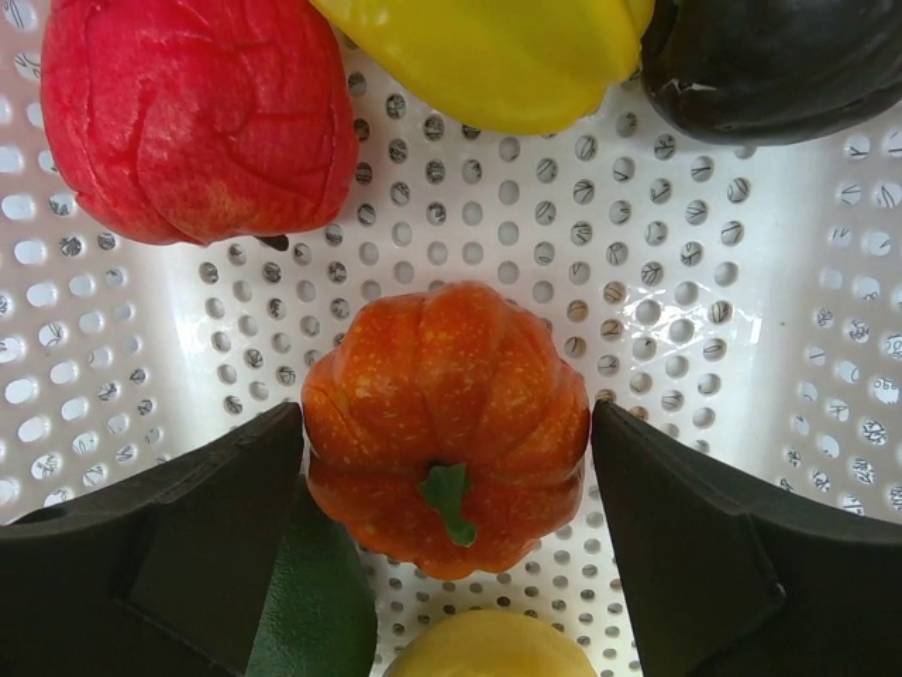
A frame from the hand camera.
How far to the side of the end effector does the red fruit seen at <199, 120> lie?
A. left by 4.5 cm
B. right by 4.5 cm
A. left by 4.5 cm
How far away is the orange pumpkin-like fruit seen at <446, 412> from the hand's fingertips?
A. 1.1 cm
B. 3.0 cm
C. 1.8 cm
B. 3.0 cm
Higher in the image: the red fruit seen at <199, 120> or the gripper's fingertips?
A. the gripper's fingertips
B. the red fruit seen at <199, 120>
B. the red fruit seen at <199, 120>
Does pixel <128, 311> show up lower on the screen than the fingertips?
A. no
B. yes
A. no
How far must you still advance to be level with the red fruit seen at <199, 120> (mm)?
15 mm
